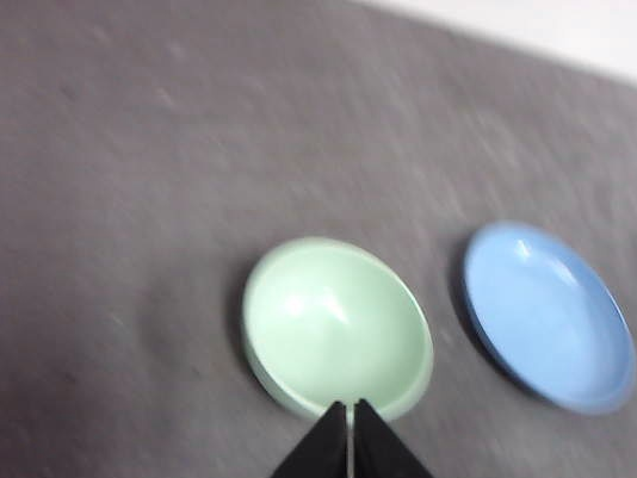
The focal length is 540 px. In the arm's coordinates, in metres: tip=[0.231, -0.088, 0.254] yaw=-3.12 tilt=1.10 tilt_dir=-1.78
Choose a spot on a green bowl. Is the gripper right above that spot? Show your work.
Green bowl: at (335, 327)
Spot straight below the gripper: below the picture
Error right in the picture ≈ 0.079 m
Error up in the picture ≈ 0.185 m
Picture right, in the arm's axes = (cos(yaw), sin(yaw)) = (cos(-3.12), sin(-3.12)) = (-1.000, -0.022)
Picture up, in the arm's axes = (-sin(yaw), cos(yaw)) = (0.022, -1.000)
Move = error right × picture right + error up × picture up = 0.079 × (-1.000, -0.022) + 0.185 × (0.022, -1.000) = (-0.075, -0.187) m
Goal = tip + move = (0.231, -0.088) + (-0.075, -0.187) = (0.156, -0.275) m
Distance to move = √((-0.075)² + (-0.187)²) = 0.201 m
Lined up (within 0.02 m)? 0.201 ≥ 0.02, so no
